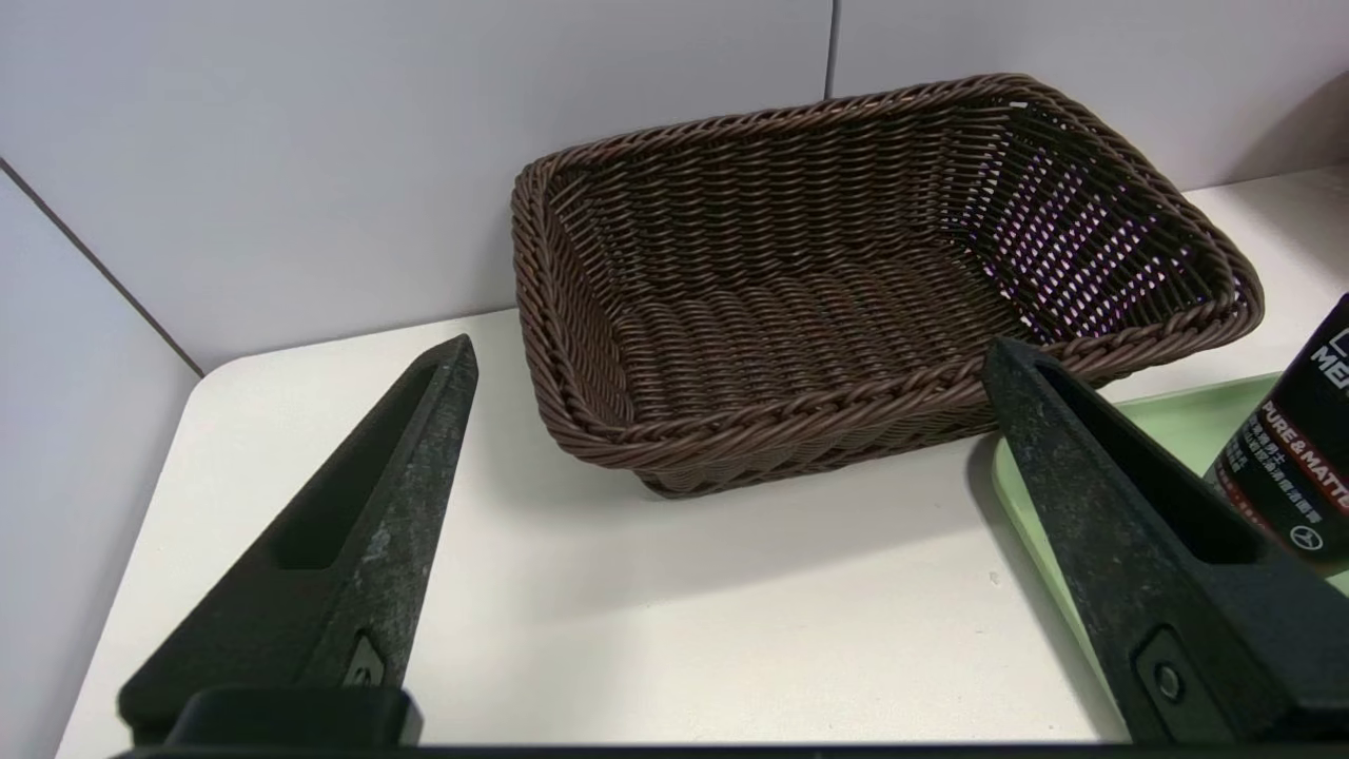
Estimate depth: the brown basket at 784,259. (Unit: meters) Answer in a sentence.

The z-distance from the camera to the brown basket at 784,259 is 0.416 meters.

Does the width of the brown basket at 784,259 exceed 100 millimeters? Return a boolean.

True

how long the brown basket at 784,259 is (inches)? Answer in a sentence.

Along its longest axis, the brown basket at 784,259 measures 11.7 inches.

